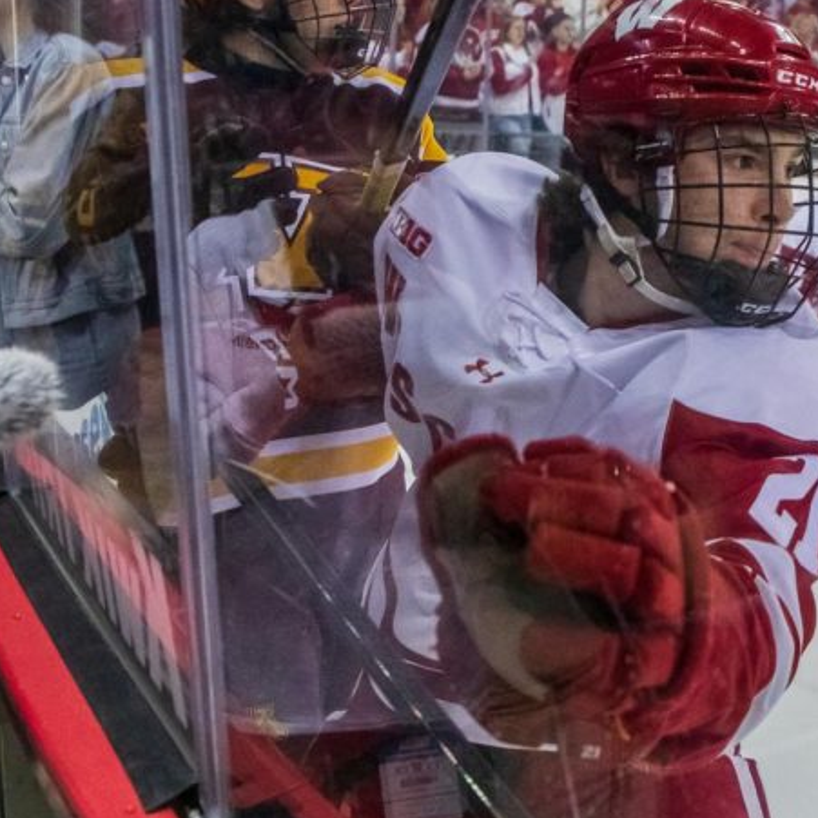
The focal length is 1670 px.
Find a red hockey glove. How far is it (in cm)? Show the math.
Position in the image: (563, 579)
Edge pixels: (488, 438), (641, 735)
Size in pixels = √((641 − 488)² + (735 − 438)²) = 334 px
Actual size ≈ 29.6 cm
Distance from the camera = focal length × actual size / size in pixels = 1670 × 29.6 / 334 = 148.0 cm
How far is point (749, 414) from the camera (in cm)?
175.9
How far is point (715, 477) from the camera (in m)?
1.720
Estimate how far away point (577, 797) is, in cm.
173.8
